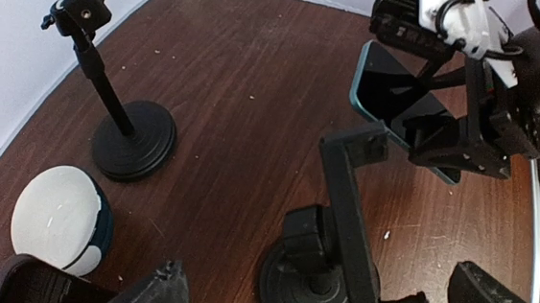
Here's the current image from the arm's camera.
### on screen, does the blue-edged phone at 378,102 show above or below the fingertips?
above

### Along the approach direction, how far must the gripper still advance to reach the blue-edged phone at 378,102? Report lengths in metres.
0.16 metres

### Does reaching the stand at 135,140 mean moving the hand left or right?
left

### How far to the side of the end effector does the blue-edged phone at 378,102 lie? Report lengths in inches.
right 2 inches

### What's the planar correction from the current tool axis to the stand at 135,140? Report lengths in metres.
left 0.21 metres, then down 0.07 metres

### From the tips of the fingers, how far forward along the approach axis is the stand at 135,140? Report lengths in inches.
9 inches

